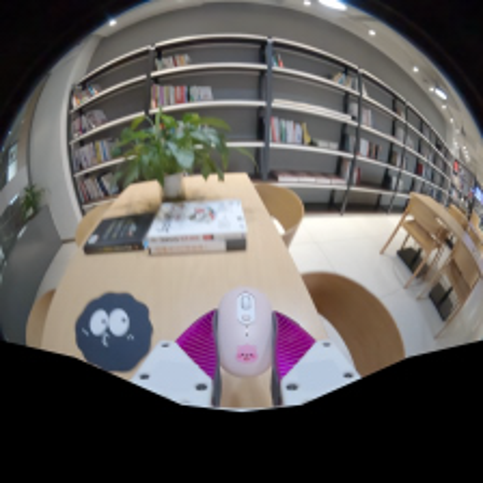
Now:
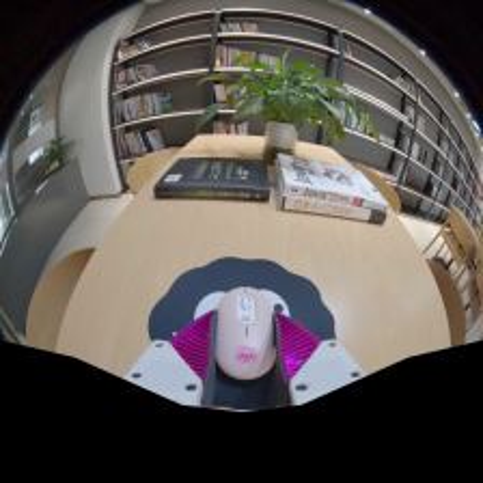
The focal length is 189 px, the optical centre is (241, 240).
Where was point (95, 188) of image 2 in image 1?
[66, 232]
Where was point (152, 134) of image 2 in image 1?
[106, 179]
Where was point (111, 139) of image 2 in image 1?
[72, 186]
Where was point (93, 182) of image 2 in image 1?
[63, 226]
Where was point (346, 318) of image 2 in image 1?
[162, 329]
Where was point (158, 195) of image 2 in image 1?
[86, 251]
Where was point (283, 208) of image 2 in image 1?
[150, 253]
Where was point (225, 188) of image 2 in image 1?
[117, 244]
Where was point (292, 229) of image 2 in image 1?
[151, 269]
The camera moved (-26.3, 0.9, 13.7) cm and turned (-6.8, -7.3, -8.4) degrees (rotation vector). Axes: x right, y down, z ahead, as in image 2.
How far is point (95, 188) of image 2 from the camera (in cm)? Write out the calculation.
In image 1: (66, 232)
Lens distortion: too large to triangulate
Depth by eye ≈ 176.5 cm
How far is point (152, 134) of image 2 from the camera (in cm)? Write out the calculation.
In image 1: (106, 179)
Lens distortion: too large to triangulate
Depth by eye ≈ 156.8 cm
